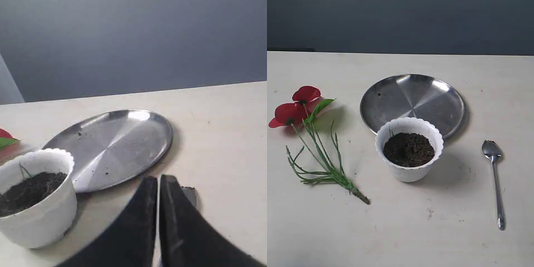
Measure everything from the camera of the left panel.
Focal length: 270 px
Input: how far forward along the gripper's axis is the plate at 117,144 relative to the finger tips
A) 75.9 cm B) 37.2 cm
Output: B
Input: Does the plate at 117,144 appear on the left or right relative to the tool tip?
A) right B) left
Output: B
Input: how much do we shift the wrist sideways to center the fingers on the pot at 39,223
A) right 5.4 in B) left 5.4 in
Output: B
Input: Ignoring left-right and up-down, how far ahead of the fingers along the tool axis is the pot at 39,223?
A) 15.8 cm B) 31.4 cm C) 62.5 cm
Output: A
